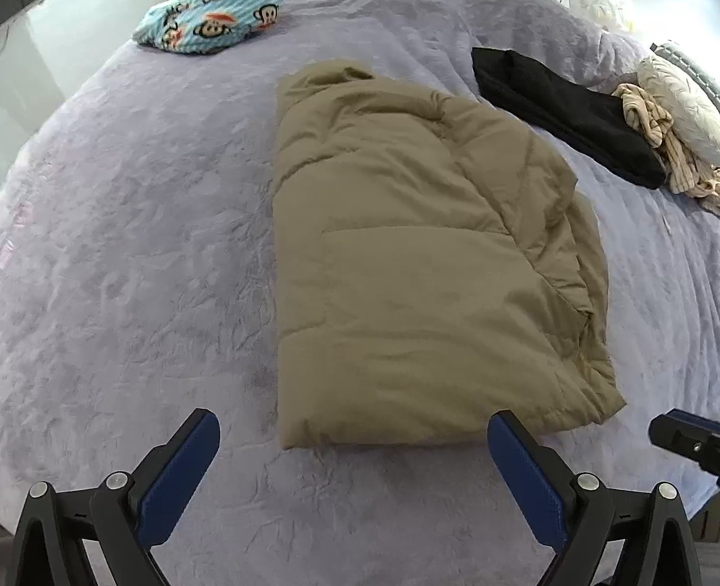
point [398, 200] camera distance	20.5 cm
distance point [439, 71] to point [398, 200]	49.6 cm
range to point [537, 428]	17.3 cm
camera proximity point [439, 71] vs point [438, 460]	point [438, 460]
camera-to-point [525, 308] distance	19.0 cm
